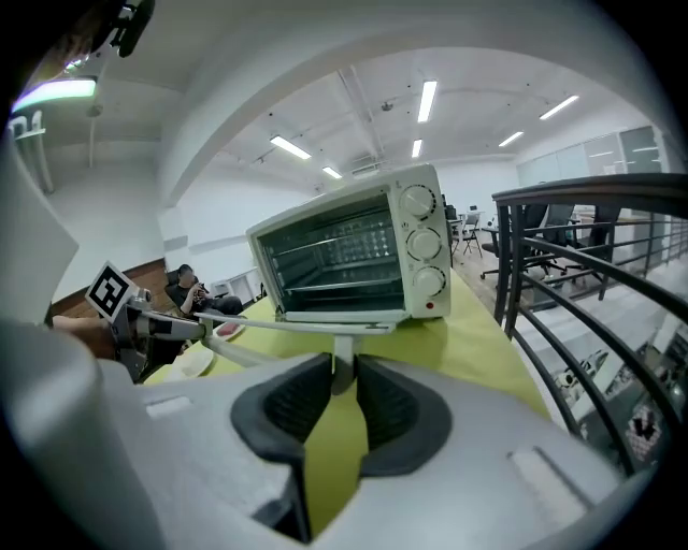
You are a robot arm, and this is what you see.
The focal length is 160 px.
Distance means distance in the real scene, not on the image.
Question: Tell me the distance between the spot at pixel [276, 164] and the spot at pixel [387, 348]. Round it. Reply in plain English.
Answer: My estimate is 195 inches.

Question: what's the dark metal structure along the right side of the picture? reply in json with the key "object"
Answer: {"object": "railing"}

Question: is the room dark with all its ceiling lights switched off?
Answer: no, they're on

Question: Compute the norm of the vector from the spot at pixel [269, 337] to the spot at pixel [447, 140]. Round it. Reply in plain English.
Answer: The distance is about 272 inches.

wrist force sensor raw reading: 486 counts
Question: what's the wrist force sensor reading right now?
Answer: 486 counts

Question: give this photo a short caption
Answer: gripper at work on a yellow-green tabletop

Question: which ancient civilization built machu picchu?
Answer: the inca

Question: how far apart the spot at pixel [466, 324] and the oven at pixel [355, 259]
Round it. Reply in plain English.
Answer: About 15 inches apart.

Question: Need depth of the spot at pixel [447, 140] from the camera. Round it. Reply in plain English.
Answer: Around 155 inches.

